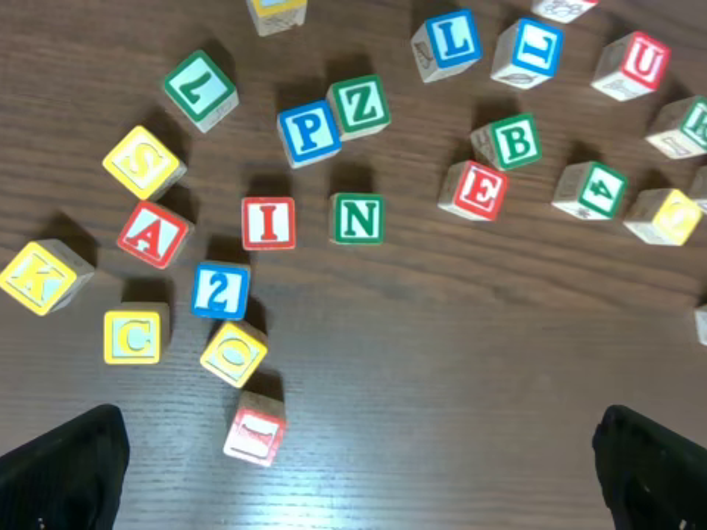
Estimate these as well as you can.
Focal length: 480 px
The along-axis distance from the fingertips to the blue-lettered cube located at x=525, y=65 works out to 25.0cm.
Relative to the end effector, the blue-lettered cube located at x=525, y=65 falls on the right.
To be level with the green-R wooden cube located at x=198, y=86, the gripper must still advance 20.8cm.
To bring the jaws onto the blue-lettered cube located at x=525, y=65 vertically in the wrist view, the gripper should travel 5.4cm up.
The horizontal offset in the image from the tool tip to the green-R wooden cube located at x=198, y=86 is 8.7cm left.
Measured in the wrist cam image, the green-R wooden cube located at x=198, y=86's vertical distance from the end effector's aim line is 4.6cm up.
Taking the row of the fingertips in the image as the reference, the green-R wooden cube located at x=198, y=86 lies above it.
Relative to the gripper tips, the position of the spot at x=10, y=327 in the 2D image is higher.
